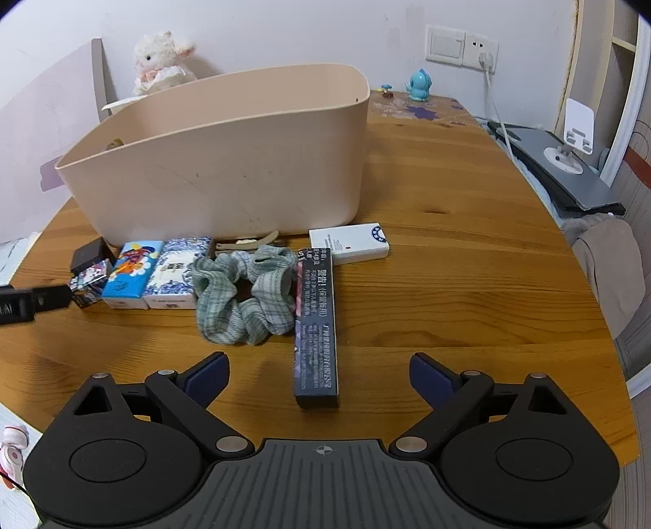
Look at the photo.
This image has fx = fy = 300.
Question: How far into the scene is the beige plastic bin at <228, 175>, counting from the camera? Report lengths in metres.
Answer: It's roughly 0.195 m from the lens.

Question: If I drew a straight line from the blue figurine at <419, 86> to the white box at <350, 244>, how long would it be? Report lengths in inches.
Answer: Around 19.1 in, point to point.

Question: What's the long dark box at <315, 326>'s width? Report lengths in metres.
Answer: Something like 0.023 m.

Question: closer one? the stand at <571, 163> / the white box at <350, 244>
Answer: The white box is closer to the camera.

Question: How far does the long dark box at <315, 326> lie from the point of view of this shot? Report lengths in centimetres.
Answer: I'd say 18.1 cm.

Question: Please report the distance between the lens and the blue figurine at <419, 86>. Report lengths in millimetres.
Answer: The depth is 497 mm.

